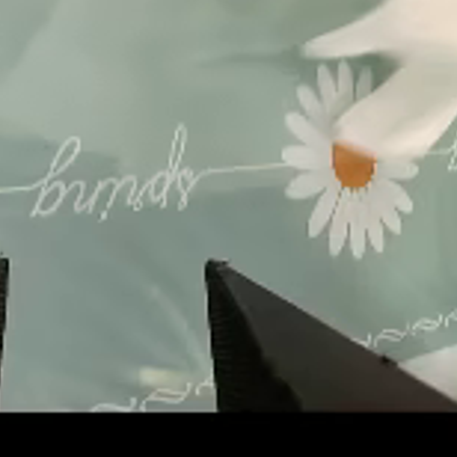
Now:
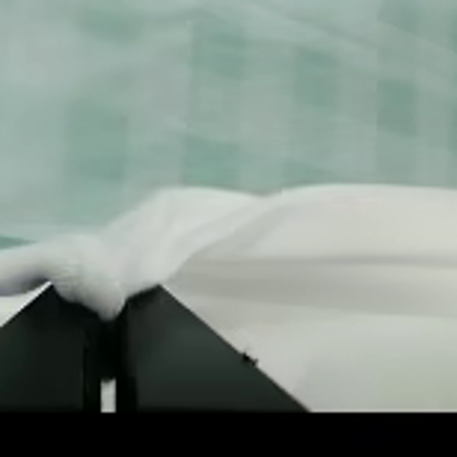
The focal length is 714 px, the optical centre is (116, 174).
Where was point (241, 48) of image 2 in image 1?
out of view
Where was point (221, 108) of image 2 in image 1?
out of view
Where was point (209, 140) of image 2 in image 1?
out of view
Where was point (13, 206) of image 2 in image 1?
out of view
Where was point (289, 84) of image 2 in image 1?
out of view
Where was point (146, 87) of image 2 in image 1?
out of view
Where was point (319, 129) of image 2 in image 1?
out of view
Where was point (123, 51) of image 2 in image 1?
out of view
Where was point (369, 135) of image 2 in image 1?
out of view
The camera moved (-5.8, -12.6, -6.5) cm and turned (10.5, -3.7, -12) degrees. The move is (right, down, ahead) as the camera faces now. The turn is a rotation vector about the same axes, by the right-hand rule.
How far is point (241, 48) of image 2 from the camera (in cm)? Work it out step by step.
In image 1: out of view, so can't triangulate
Depth ≈ 45.2 cm
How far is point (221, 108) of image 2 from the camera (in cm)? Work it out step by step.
In image 1: out of view, so can't triangulate
Depth ≈ 43.9 cm
